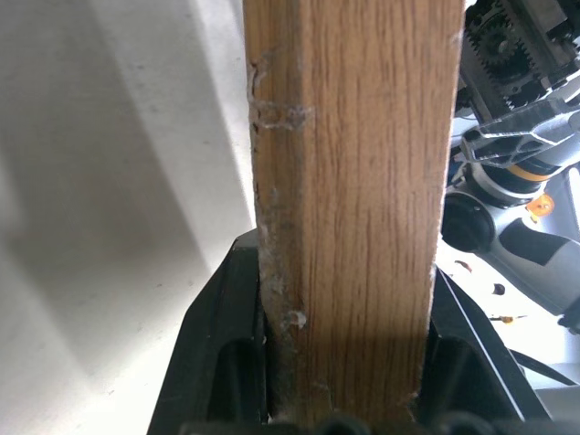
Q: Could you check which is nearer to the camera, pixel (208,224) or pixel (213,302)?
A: Pixel (213,302) is nearer.
